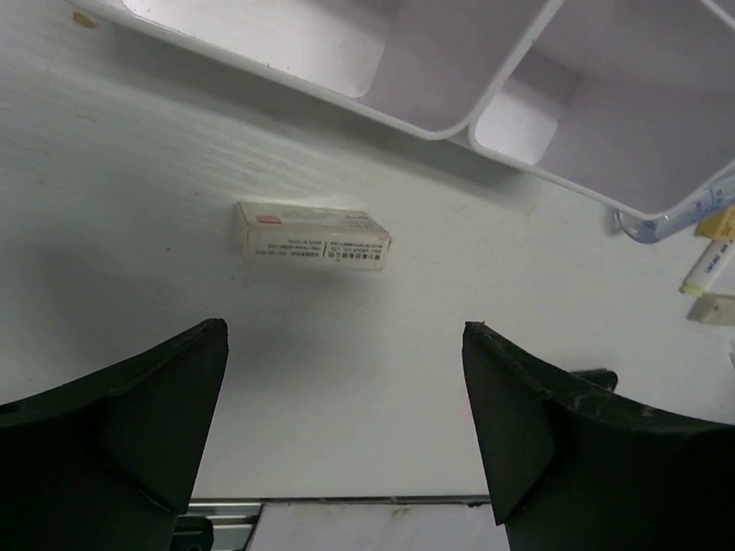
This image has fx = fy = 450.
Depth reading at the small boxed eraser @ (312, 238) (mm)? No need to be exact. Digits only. 166
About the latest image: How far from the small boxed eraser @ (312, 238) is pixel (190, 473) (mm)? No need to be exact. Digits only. 87
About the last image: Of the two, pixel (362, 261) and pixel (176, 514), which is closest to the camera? pixel (176, 514)
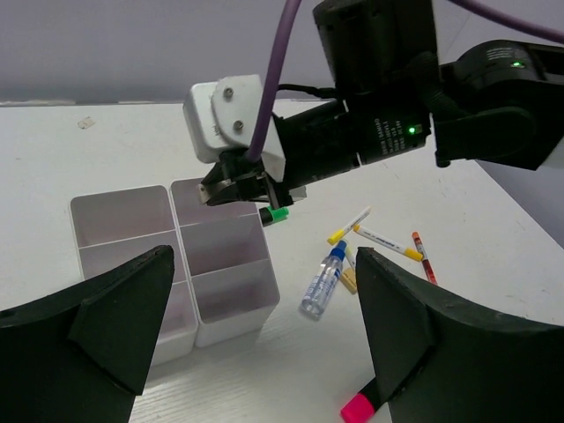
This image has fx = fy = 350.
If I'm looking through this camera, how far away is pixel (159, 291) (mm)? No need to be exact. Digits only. 132
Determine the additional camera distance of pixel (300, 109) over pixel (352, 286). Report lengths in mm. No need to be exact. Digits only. 287
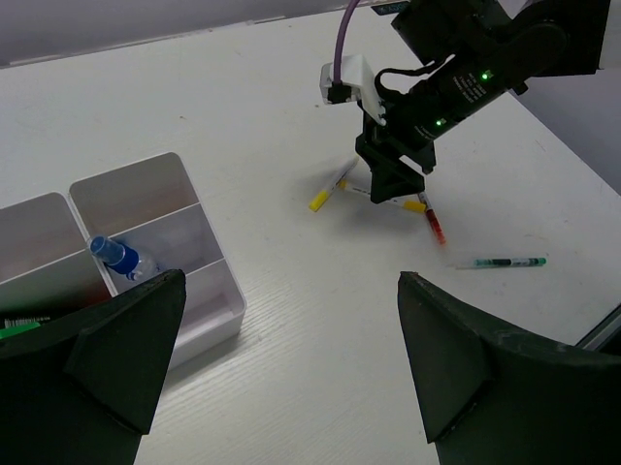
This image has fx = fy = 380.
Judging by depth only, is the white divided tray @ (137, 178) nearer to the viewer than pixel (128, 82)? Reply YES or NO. YES.
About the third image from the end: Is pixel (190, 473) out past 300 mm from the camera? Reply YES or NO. NO.
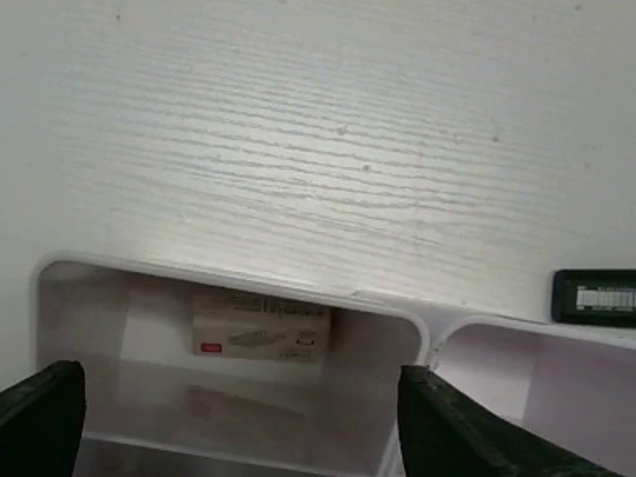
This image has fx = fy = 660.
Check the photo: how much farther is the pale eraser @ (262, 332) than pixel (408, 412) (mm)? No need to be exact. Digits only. 132
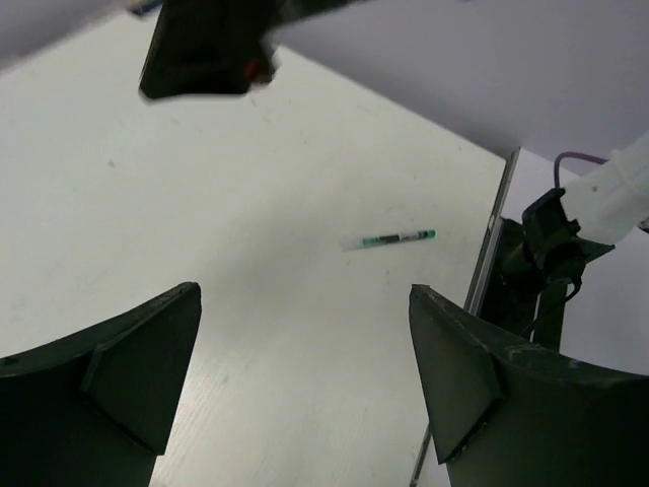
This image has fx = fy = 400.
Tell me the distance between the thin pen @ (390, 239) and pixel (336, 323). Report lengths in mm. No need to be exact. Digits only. 145
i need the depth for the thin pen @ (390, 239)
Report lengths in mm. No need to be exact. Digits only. 533
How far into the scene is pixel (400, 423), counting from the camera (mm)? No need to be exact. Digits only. 414
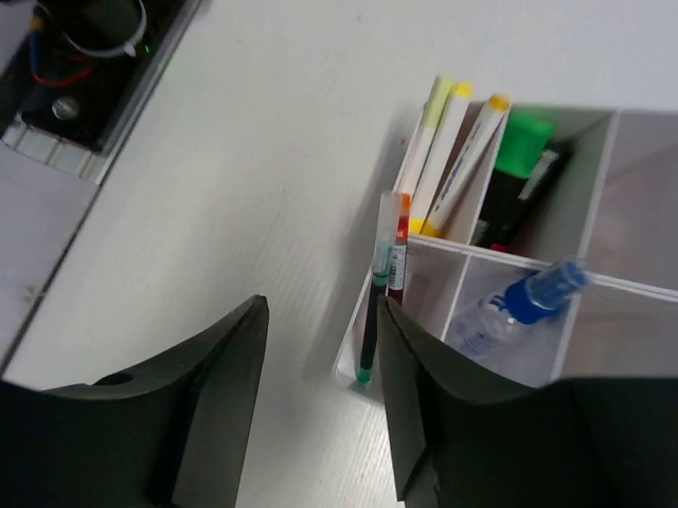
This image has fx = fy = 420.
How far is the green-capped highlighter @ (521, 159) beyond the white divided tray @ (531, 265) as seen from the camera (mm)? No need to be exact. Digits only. 36
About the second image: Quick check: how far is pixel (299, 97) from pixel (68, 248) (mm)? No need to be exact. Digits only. 607
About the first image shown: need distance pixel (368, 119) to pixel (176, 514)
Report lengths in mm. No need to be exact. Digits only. 149
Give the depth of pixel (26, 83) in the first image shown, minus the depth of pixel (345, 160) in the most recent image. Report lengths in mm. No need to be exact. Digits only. -192
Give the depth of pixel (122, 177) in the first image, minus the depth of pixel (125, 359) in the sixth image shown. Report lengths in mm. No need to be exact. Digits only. -139
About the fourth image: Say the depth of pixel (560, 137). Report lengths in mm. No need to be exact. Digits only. 305
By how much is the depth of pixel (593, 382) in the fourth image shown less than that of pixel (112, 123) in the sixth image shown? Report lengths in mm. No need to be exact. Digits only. 77
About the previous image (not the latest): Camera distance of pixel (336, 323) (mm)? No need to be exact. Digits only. 457
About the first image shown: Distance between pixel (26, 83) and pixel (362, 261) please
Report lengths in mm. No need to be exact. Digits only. 124
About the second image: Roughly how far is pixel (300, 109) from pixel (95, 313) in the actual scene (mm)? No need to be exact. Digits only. 759
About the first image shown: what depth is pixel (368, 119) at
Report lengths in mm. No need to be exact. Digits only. 181
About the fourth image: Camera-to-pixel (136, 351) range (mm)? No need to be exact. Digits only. 278
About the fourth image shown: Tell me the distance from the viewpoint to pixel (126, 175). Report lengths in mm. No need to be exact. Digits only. 282
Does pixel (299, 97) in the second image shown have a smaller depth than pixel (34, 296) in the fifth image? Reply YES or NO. NO.
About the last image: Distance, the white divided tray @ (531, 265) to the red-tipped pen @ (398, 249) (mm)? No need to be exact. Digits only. 69
